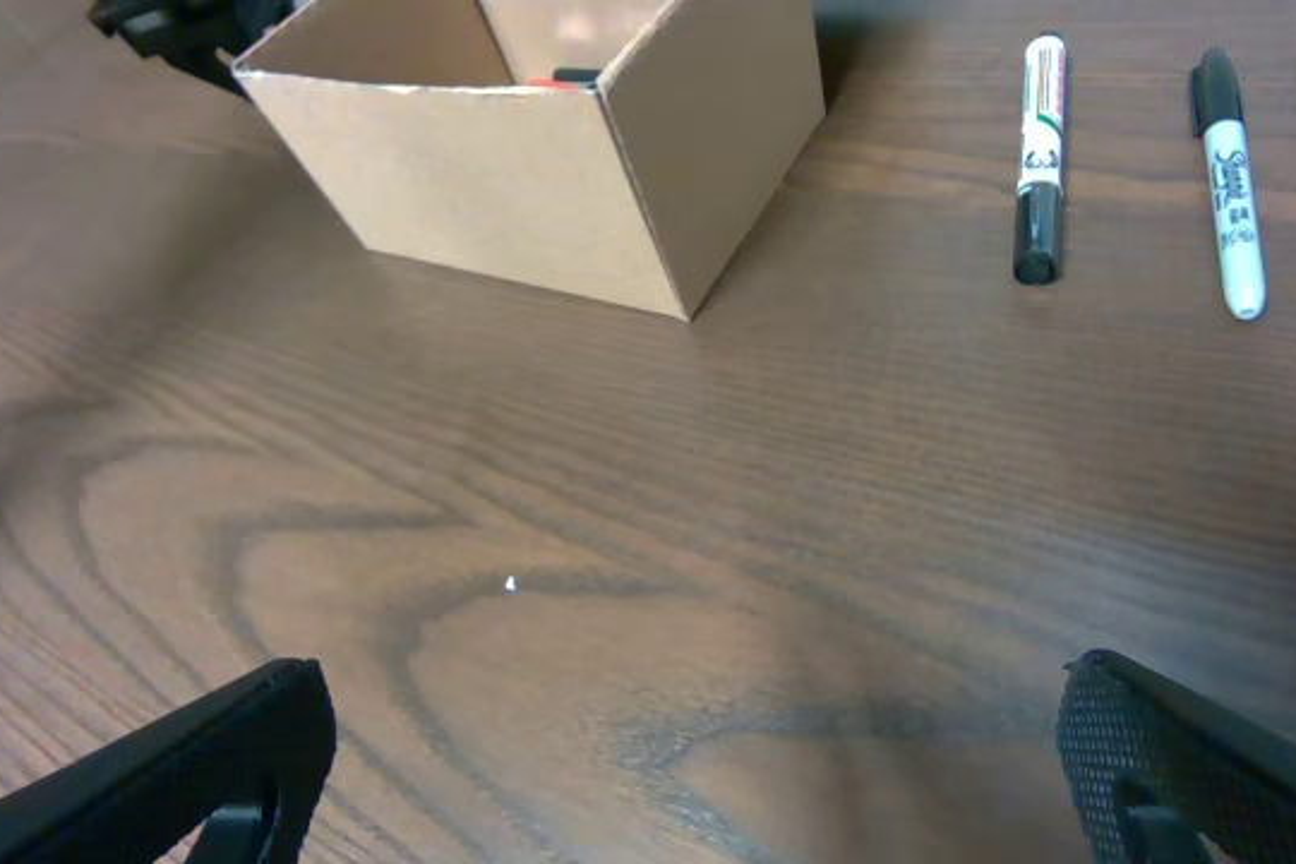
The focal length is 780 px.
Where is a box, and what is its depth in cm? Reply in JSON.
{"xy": [584, 190], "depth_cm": 26.0}
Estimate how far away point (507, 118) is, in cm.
24.7
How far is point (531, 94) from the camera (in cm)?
23.2
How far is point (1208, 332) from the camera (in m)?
0.236
